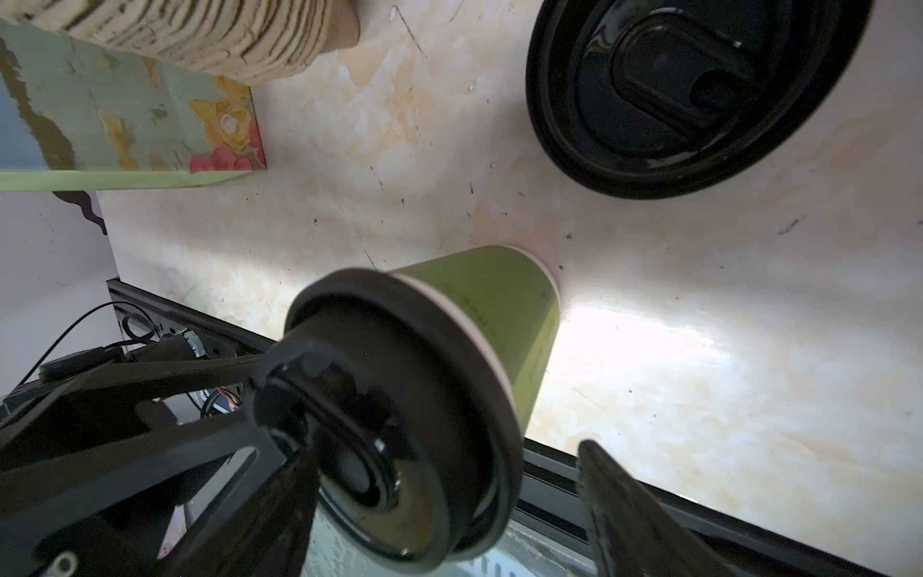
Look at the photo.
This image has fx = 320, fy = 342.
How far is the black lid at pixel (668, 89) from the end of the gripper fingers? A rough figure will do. around 14 cm
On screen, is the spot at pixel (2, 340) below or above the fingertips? above
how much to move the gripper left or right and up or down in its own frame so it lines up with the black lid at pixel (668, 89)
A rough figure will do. 8 cm right, 9 cm up
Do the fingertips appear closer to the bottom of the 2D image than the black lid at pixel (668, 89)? yes
